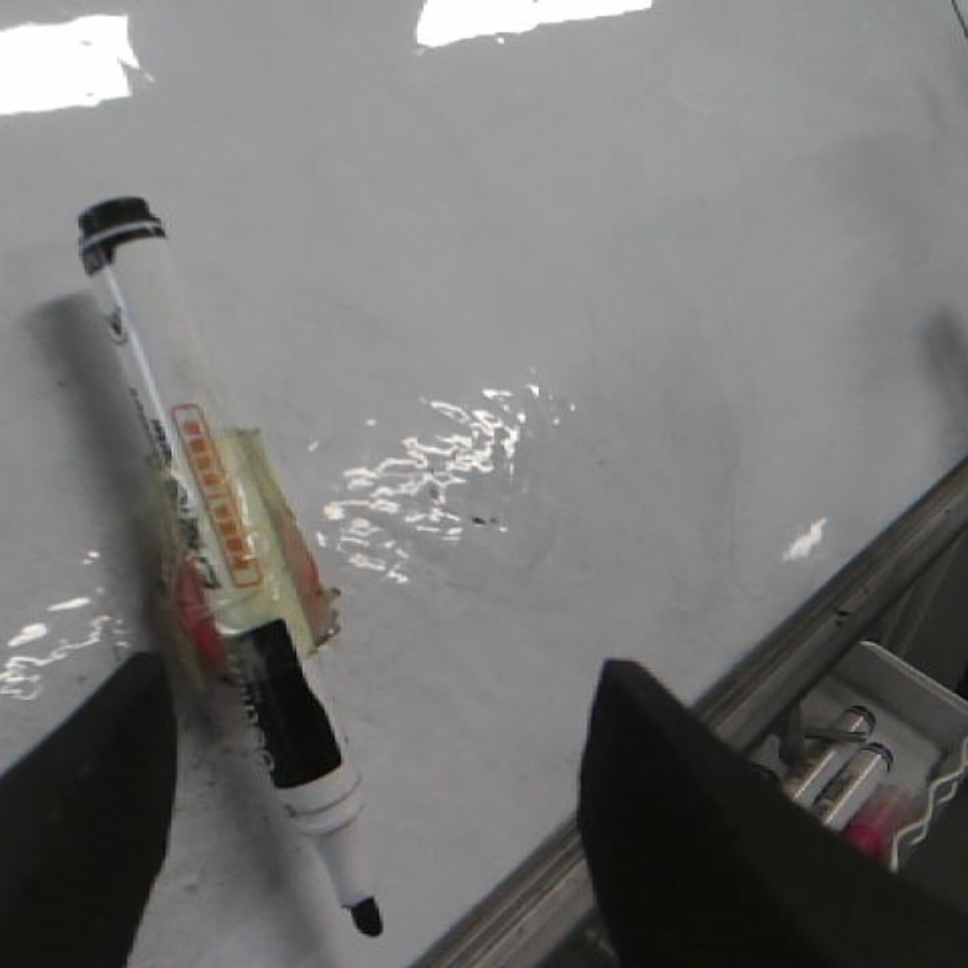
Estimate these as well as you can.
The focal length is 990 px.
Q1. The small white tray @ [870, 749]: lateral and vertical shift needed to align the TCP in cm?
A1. 23.7 cm to the right, then 23.5 cm down

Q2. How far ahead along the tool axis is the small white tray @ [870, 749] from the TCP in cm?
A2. about 30.0 cm

